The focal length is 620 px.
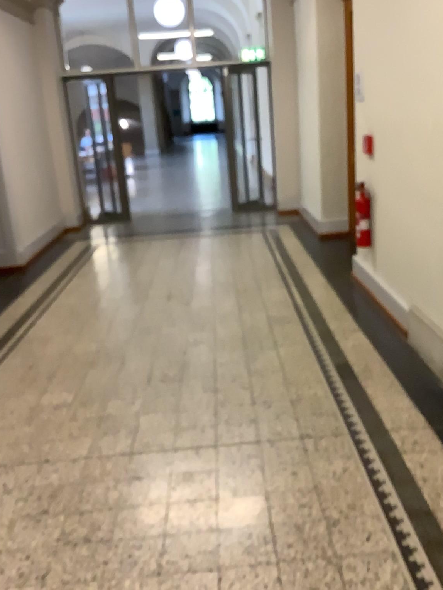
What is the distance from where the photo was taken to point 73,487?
2.71 m

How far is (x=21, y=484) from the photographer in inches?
109

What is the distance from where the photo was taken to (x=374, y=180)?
4593mm

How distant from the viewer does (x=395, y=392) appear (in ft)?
10.9

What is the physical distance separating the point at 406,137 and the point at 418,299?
989 mm

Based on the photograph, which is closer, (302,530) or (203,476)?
(302,530)

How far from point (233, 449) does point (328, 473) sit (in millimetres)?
472

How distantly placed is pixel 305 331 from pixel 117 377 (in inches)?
53.4

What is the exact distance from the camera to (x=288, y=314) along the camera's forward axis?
4.76 metres

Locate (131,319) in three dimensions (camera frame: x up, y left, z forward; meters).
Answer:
(-0.19, 0.70, 4.88)

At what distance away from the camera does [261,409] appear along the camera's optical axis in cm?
327

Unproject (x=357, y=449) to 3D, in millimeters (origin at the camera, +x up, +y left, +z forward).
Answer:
(-697, -612, 2797)

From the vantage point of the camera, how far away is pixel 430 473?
2577 mm

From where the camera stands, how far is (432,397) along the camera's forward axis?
321 centimetres

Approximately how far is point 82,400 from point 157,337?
1031 millimetres

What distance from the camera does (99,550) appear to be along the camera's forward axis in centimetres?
230

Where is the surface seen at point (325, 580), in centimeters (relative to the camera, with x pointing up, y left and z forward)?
(-94, -34, 205)

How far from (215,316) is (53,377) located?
140cm

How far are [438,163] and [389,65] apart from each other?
1.08 m
